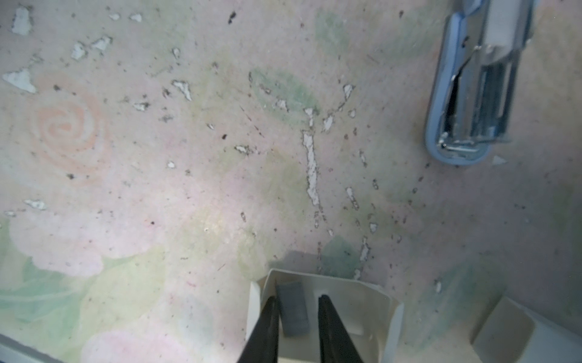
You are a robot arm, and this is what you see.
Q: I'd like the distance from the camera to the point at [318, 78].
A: 9.3 cm
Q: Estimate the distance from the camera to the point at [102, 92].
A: 9.5 cm
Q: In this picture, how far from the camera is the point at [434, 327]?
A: 10.4 cm
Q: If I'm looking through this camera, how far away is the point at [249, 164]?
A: 9.8 cm
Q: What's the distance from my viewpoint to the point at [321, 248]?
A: 10.1 cm
